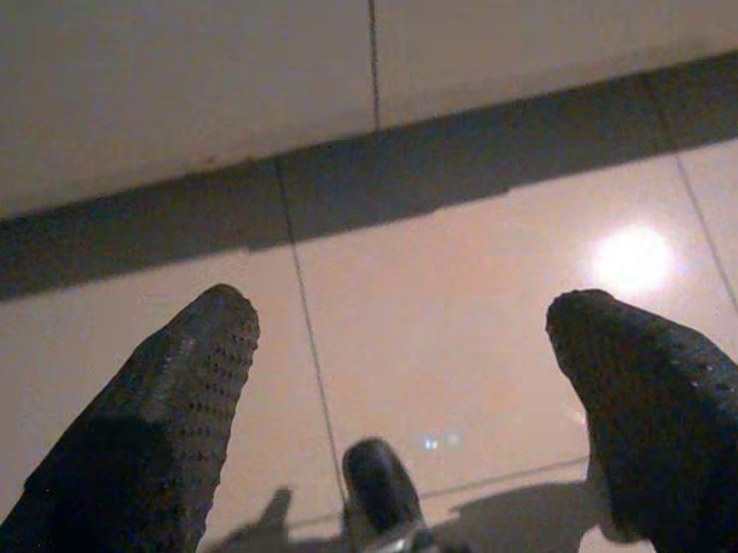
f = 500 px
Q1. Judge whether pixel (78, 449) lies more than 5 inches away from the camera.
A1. no

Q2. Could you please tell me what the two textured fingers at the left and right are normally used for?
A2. Grasping and picking things up

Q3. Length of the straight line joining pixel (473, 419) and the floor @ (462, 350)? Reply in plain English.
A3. The 3D distance between pixel (473, 419) and the floor @ (462, 350) comes to 3.6 inches.

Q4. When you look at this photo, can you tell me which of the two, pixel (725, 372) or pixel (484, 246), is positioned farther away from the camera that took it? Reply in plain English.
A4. Of pixel (725, 372) and pixel (484, 246), the more remote from the camera is pixel (484, 246).

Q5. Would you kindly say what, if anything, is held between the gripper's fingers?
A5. Nothing

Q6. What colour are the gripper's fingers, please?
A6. The gripper's fingers are black.

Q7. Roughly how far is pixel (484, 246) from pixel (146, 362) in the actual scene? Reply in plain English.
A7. As the crow flies, pixel (484, 246) to pixel (146, 362) is 26.3 inches.

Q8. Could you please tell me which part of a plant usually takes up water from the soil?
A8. The roots usually take up water from the soil.

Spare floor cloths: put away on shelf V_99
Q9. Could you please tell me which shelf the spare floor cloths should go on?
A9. The spare floor cloths should go on shelf V_99.

